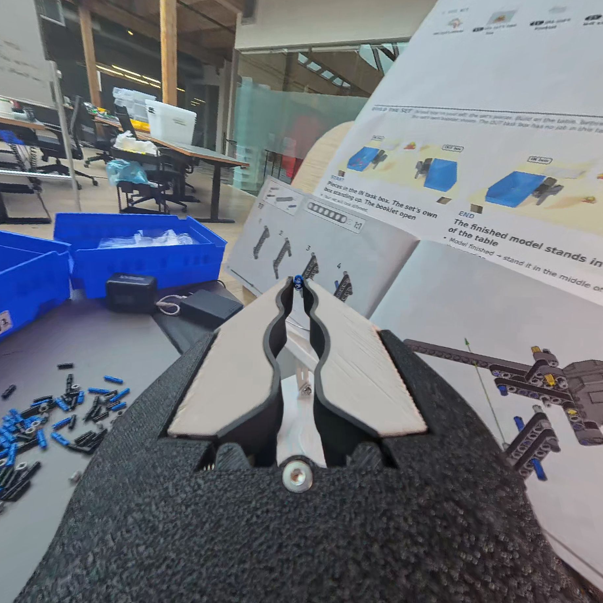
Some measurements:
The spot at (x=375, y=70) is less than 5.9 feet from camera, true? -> no
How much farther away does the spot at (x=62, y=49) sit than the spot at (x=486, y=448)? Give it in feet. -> 15.9 feet
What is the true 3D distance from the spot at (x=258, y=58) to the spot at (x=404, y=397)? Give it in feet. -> 22.2 feet
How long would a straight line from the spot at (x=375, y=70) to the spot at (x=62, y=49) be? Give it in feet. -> 18.7 feet
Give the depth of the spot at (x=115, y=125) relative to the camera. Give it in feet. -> 14.0 feet
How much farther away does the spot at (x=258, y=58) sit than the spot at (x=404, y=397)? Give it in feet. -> 16.2 feet
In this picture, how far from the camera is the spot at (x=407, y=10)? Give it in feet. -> 9.6 feet
